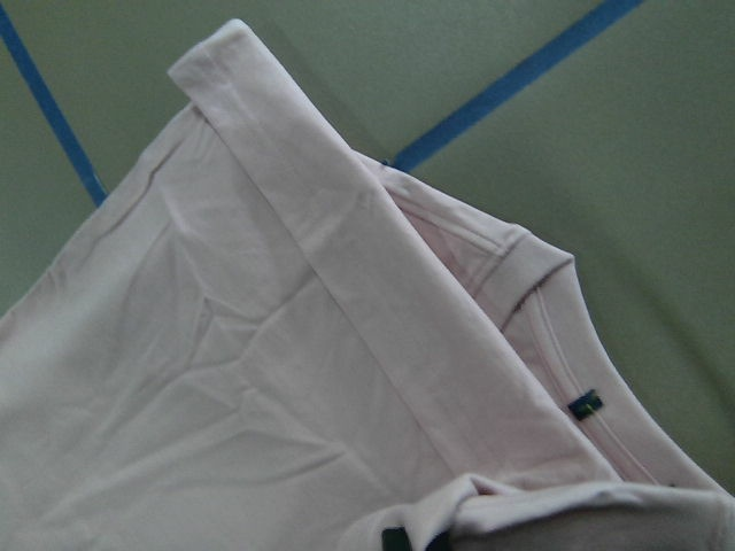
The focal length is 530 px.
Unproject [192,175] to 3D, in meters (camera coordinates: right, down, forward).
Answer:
(-0.088, -0.049, 0.264)

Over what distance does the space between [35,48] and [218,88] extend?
0.124 metres

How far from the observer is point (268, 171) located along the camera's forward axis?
0.249 m

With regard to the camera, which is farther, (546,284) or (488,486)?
(546,284)

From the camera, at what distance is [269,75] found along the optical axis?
0.824 feet

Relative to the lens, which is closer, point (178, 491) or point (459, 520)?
point (459, 520)

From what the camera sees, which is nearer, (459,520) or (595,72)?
(459,520)

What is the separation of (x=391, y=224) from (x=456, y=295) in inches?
1.65

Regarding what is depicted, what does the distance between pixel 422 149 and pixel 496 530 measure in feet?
0.514

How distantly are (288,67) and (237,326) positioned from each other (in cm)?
12.7

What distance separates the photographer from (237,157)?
0.834 ft

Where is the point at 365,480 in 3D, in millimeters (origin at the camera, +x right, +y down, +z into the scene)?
(-1, 92, 237)

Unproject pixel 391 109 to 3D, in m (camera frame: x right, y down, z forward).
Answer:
(0.010, -0.075, 0.242)

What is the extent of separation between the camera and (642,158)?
0.217 meters

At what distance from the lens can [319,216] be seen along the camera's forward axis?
0.793ft

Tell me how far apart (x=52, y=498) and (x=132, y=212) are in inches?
6.23

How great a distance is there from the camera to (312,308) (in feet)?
0.805

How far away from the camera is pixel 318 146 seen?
0.795 ft

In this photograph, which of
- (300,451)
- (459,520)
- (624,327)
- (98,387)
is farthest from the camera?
(98,387)

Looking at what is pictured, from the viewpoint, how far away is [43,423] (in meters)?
0.282

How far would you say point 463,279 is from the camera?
22.9cm

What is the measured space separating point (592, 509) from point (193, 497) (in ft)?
0.598

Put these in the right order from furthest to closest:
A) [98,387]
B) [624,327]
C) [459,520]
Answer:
[98,387], [624,327], [459,520]
